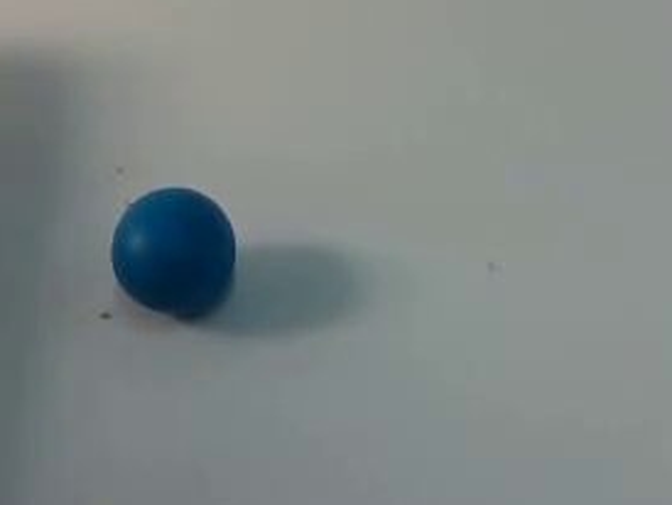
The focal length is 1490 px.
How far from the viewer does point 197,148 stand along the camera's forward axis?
0.549 meters

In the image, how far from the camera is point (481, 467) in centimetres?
42.9

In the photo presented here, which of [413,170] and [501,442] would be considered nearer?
[501,442]

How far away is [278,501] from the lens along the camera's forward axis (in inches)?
16.94

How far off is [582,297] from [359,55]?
0.154 meters

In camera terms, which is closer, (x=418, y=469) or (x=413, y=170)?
(x=418, y=469)

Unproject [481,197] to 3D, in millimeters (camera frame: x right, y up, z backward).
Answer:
(50, 19, -511)

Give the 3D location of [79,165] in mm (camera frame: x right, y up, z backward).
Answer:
(-93, 31, -550)

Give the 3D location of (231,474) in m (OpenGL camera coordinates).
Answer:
(-0.031, -0.066, -0.440)

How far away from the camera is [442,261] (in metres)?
0.491

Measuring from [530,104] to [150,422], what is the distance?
0.611ft

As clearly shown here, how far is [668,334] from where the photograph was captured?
457 millimetres

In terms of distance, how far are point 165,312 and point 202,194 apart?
5.9 cm

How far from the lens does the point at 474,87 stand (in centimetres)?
55.3

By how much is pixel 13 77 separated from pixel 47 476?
0.663 feet

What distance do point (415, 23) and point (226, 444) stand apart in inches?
8.33

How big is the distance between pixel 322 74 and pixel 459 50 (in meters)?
0.053

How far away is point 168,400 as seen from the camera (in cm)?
46.4

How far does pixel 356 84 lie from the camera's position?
0.563m

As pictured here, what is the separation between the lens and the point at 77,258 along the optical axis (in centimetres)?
51.5
